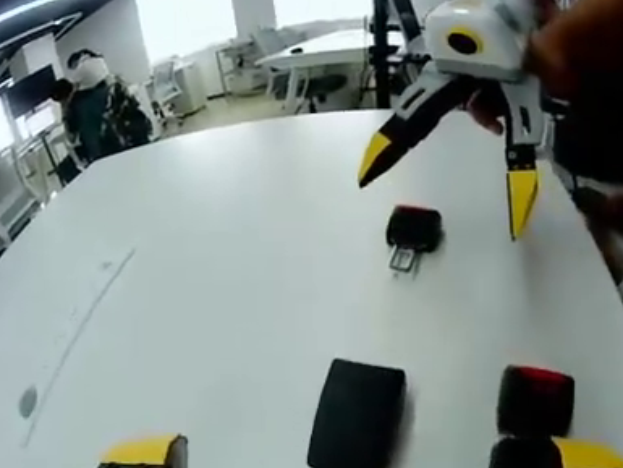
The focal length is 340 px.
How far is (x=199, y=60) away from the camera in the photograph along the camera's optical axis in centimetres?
428.2

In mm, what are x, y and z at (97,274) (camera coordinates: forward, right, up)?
(404, -296, -45)

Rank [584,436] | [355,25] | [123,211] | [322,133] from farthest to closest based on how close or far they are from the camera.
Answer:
[355,25]
[322,133]
[123,211]
[584,436]

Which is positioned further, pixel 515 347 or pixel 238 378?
pixel 238 378

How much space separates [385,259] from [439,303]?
0.232ft

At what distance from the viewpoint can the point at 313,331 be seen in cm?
26.7

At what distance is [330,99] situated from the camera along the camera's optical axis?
2308mm

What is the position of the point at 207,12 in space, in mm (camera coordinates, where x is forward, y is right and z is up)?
(3940, -1548, 3126)

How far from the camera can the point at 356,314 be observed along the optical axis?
0.272 m

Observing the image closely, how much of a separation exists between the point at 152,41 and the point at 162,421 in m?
5.653

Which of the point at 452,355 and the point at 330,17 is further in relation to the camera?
the point at 330,17

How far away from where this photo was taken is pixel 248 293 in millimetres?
316

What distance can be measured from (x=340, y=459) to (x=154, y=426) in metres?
0.157

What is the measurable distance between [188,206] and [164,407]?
0.311 m

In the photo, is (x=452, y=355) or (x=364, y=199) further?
(x=364, y=199)

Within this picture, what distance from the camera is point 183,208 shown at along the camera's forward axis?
48.3 cm

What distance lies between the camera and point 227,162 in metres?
0.585

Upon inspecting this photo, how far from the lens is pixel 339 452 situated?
0.539 ft

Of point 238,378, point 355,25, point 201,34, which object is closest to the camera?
point 238,378

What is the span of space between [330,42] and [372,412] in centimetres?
245.8

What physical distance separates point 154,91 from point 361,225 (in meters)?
4.651

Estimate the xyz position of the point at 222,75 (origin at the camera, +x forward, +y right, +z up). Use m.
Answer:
(4.327, -1.288, 2.219)

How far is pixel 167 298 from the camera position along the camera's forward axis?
335 millimetres
